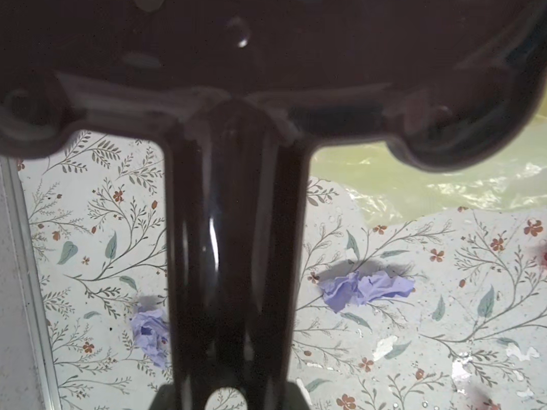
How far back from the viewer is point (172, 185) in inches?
2.80

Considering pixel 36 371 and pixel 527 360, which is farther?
pixel 36 371

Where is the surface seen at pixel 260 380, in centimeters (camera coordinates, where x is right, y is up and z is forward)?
(-0.4, -4.0, 8.2)

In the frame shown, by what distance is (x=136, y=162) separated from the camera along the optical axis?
39.8 centimetres

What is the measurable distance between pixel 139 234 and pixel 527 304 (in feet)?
1.385

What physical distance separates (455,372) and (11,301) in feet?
1.830

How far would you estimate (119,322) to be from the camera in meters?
0.401

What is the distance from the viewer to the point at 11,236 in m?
0.451

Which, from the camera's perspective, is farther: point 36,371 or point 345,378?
point 36,371

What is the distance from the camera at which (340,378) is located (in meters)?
0.394

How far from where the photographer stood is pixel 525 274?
385 millimetres

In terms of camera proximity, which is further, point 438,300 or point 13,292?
point 13,292

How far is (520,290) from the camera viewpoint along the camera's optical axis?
1.266 ft

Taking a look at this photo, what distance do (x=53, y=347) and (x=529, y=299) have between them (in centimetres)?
54.3

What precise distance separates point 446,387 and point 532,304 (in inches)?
4.64

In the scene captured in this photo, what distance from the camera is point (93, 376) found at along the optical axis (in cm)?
40.3

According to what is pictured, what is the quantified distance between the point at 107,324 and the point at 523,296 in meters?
0.460

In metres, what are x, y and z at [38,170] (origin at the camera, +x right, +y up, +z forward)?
(-0.301, 0.042, 0.403)

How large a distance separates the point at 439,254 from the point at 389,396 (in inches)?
6.07

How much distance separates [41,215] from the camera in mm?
403

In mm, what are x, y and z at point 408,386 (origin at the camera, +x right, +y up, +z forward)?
(142, -183, 391)
